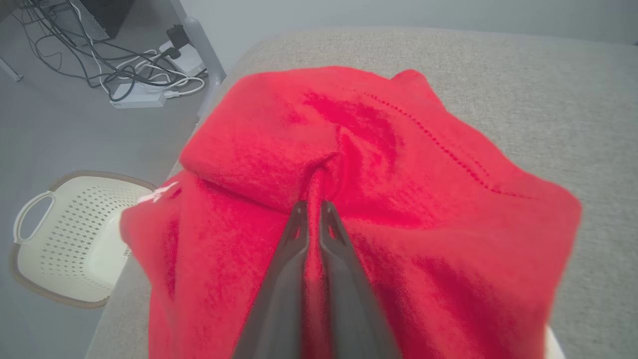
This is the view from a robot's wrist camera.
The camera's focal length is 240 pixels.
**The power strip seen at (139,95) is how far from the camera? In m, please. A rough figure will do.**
Roughly 0.78 m from the viewpoint.

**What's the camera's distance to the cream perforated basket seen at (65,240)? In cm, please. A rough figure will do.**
Looks like 51 cm.

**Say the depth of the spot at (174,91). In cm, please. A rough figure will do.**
Depth: 78 cm.

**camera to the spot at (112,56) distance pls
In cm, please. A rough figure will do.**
93 cm or so.

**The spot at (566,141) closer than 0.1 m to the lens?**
no

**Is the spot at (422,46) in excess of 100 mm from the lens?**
yes

